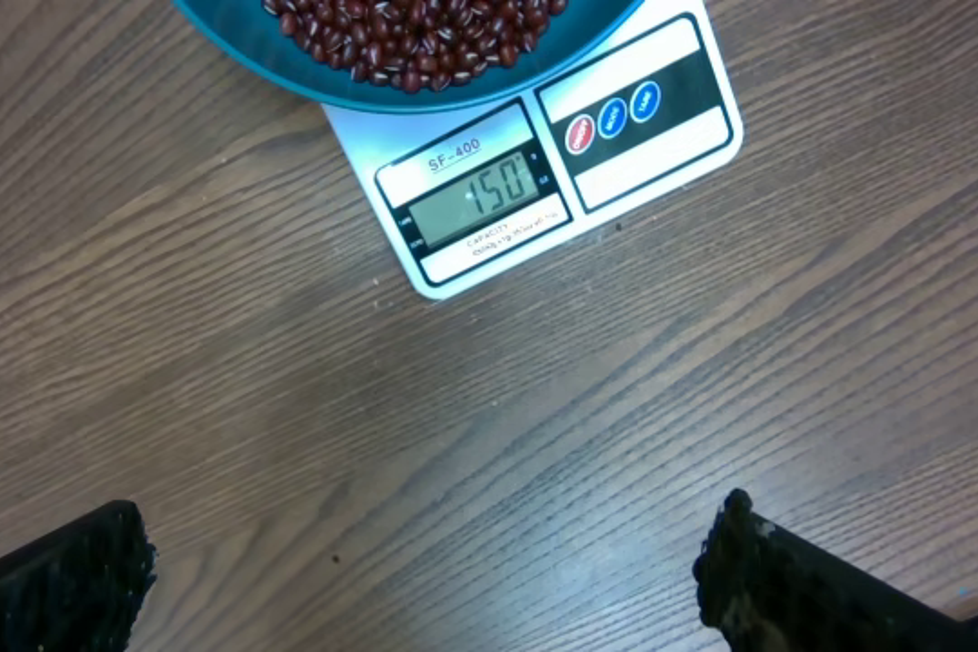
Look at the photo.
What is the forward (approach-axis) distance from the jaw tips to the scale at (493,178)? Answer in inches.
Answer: 7.1
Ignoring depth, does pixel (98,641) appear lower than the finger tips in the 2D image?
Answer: yes
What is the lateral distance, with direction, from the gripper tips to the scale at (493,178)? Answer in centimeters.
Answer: right: 2.4
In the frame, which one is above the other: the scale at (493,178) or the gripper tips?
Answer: the scale at (493,178)
